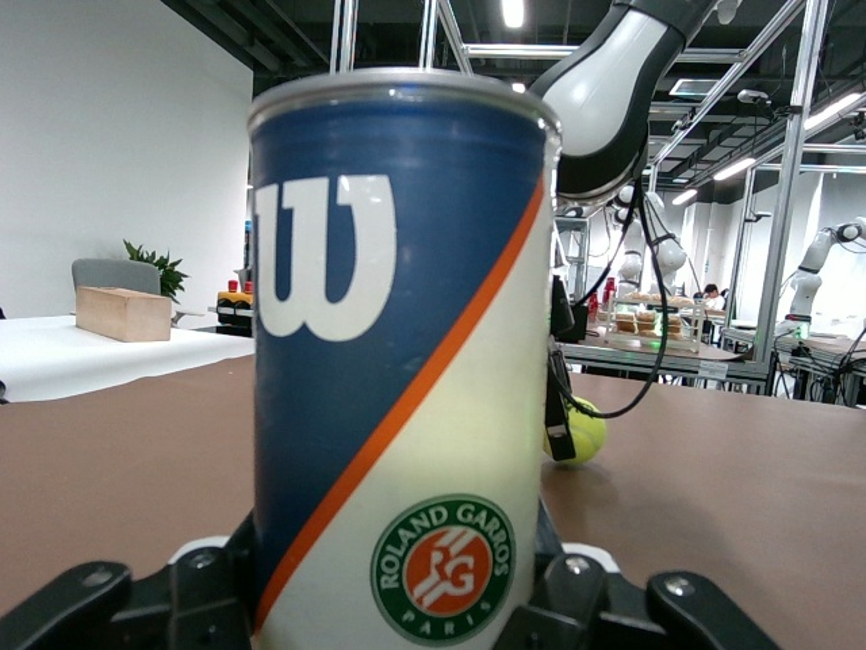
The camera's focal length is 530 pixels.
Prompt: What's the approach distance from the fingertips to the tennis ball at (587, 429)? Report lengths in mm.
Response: 333 mm

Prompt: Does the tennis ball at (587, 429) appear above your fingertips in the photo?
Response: yes

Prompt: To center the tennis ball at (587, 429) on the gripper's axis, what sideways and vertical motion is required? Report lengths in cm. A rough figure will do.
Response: 15 cm to the right, 6 cm down

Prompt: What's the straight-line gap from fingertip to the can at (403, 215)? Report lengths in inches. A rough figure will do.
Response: 4 in

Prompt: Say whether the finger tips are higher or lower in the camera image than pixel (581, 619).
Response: higher

